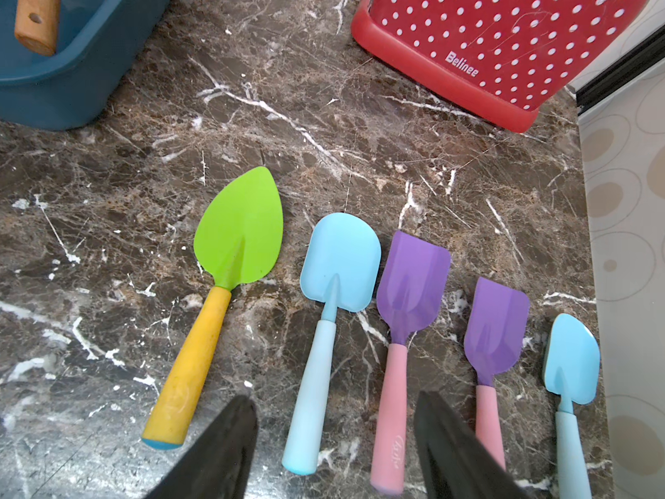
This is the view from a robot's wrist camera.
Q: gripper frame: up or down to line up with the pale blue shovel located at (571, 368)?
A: Down
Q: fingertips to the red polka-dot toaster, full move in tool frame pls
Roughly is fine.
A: Right by 18 centimeters; up by 13 centimeters; forward by 32 centimeters
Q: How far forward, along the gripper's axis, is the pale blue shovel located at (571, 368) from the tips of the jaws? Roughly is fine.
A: 16 centimeters
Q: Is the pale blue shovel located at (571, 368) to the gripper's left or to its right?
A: Right
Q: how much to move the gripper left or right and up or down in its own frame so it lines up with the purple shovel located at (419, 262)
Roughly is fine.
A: Right by 8 centimeters; down by 5 centimeters
